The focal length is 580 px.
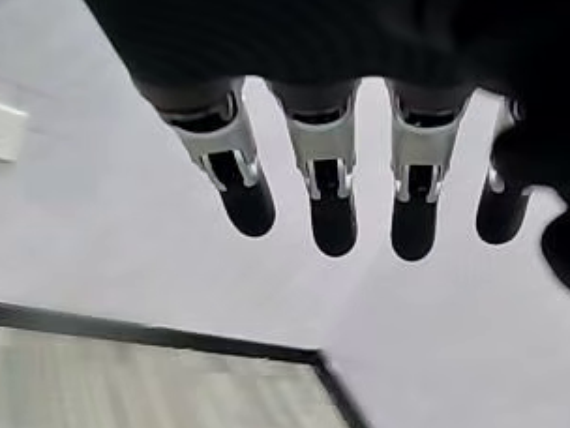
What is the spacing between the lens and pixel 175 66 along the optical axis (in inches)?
3.98

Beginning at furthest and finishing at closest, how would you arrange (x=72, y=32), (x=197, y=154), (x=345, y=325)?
(x=345, y=325) > (x=72, y=32) > (x=197, y=154)

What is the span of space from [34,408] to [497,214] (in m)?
0.856

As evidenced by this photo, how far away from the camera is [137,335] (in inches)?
44.82

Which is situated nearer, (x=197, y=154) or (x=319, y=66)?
(x=319, y=66)

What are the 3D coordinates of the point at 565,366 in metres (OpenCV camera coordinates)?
(0.451, 0.241, 0.864)

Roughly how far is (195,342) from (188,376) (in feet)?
0.351

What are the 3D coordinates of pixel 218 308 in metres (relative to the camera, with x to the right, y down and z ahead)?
(-0.135, 0.196, 1.231)

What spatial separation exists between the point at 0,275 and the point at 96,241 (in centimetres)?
15.0

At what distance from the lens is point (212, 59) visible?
98mm

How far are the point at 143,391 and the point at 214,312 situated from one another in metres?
0.267

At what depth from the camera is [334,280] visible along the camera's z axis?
1.310m

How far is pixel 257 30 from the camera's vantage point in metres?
0.089

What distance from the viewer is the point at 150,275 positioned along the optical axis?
1.138m

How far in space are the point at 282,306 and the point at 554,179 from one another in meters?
1.231

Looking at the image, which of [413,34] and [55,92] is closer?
[413,34]

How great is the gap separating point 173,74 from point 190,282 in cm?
109.4

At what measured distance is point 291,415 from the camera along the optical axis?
1.143 meters

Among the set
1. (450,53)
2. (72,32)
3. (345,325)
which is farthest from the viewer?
(345,325)

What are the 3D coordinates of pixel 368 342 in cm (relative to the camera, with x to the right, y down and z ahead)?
(17.4, 27.1, 121.4)

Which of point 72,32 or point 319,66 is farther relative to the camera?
point 72,32

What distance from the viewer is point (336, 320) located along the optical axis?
1317 mm

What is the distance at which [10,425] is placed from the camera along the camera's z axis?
83.1cm
